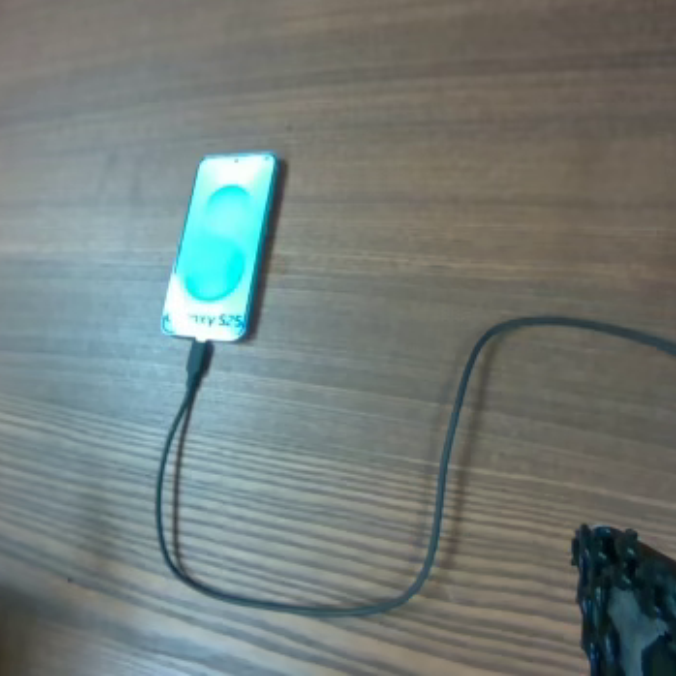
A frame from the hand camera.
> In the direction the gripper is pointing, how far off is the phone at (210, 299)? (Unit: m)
0.350 m
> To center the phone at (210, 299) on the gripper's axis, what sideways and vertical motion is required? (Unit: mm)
Left: 52 mm; down: 100 mm
